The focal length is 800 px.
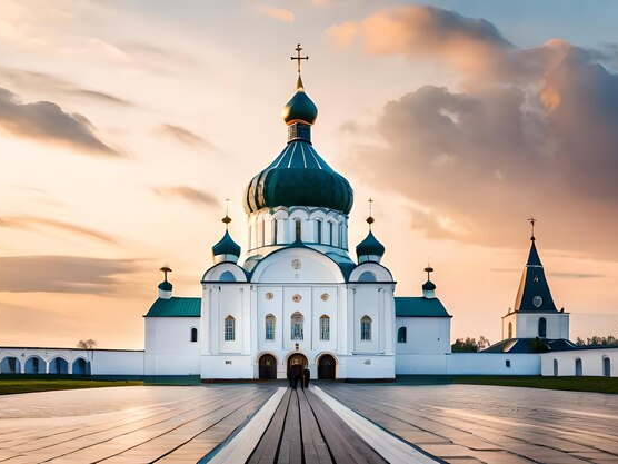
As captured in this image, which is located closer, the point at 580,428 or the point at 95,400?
the point at 580,428

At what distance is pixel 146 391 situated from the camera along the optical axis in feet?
98.3

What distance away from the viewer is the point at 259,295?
51.6m

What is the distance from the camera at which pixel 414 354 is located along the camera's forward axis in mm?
59355

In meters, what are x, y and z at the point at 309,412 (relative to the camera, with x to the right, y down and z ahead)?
(0.01, 3.63, 16.21)

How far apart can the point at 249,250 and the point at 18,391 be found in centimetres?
3070

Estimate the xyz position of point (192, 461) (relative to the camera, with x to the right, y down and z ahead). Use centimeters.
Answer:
(-112, 220, 773)

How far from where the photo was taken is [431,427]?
11664 mm

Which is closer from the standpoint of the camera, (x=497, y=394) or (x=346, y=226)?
(x=497, y=394)

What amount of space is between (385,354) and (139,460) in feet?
146

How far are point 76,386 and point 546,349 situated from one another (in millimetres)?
42151

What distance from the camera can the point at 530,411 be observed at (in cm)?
1615

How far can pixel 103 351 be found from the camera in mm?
59505

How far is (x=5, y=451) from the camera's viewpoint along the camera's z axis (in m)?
8.30

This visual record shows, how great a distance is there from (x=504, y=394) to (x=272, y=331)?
27139 mm

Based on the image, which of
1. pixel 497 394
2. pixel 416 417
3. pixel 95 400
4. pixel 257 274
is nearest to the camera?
pixel 416 417

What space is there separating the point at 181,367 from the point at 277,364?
32.5ft

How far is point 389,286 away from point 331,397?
2899cm

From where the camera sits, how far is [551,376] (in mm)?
59366

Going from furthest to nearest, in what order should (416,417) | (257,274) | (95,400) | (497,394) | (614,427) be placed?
(257,274), (497,394), (95,400), (416,417), (614,427)

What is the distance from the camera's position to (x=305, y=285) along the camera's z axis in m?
51.8

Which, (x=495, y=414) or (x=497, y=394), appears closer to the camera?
(x=495, y=414)

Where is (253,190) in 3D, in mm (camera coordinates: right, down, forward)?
(-3924, -2930, 57318)
